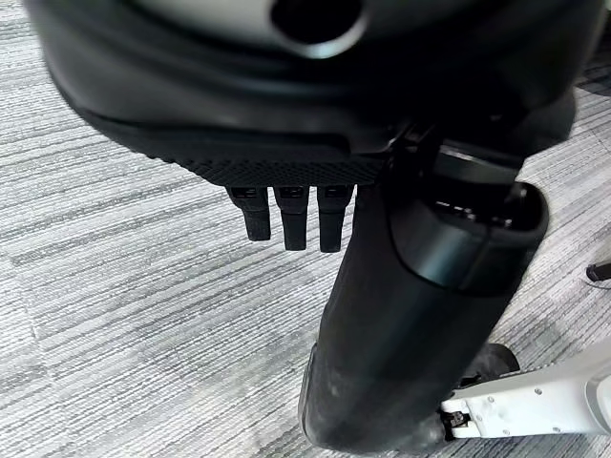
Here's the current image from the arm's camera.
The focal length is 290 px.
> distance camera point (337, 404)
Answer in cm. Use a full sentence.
The distance from the camera to point (337, 404) is 9.7 cm.
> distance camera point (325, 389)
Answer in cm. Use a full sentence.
The distance from the camera to point (325, 389) is 10.0 cm.
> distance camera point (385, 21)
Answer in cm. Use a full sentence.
The distance from the camera to point (385, 21) is 4.2 cm.
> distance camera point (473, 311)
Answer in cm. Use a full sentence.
The distance from the camera to point (473, 311) is 6.3 cm.
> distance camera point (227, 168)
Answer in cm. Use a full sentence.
The distance from the camera to point (227, 168) is 7.3 cm.
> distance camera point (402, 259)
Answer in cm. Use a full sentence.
The distance from the camera to point (402, 259) is 6.2 cm.
